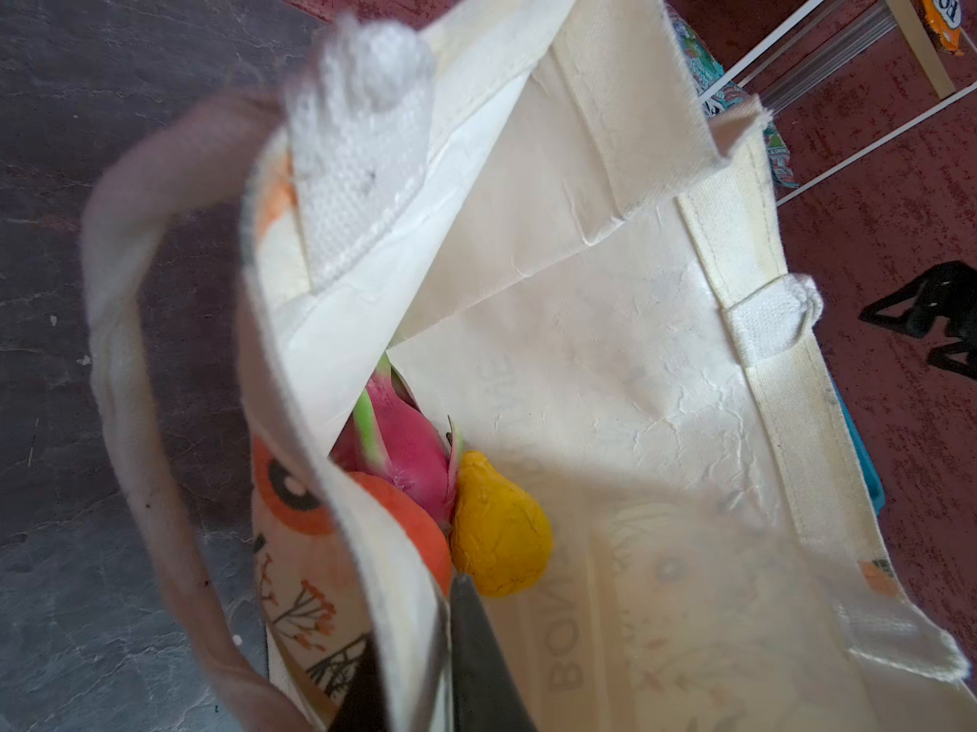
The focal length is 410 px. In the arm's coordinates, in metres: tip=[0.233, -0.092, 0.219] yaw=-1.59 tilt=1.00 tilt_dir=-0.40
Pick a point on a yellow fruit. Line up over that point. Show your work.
Yellow fruit: pixel (502, 532)
Where the gripper would land: (259, 582)
Error right in the image ≈ 0.115 m
Error up in the image ≈ 0.024 m
Image right, in the arm's axes = (cos(yaw), sin(yaw)) = (cos(-1.59), sin(-1.59)) = (-0.019, -1.000)
Image up, in the arm's axes = (-sin(yaw), cos(yaw)) = (1.000, -0.019)
Move = error right × image right + error up × image up = 0.115 × (-0.019, -1.000) + 0.024 × (1.000, -0.019) = (0.022, -0.115) m
Goal = tip + move = (0.233, -0.092) + (0.022, -0.115) = (0.255, -0.207) m
Length of the move = √(0.022² + (-0.115)²) = 0.117 m
Lined up already (within 0.02 m)? 0.117 ≥ 0.02, so no
